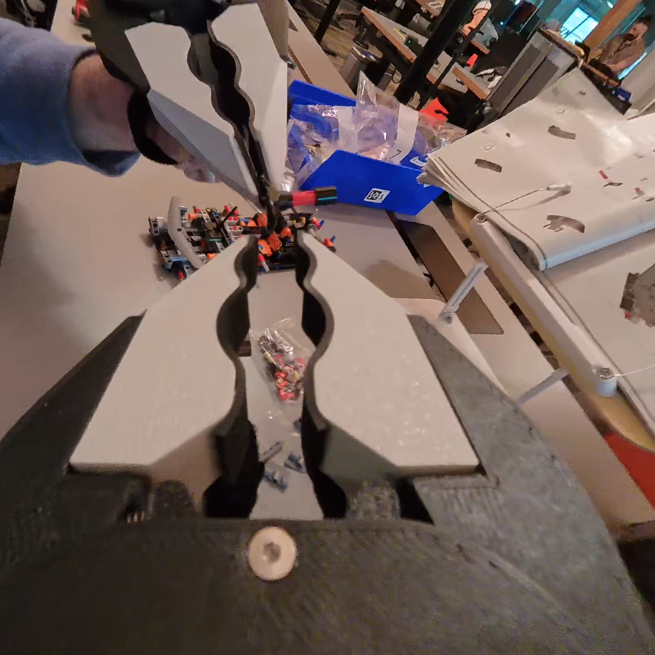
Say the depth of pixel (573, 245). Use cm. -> The depth is 41 cm.
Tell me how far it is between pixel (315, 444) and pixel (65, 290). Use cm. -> Around 37 cm.
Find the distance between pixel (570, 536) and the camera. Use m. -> The depth is 0.06 m.
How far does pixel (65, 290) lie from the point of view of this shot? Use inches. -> The camera is 14 in from pixel (65, 290).
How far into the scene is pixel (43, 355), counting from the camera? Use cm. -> It's 31 cm away.
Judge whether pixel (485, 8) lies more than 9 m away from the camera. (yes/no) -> No
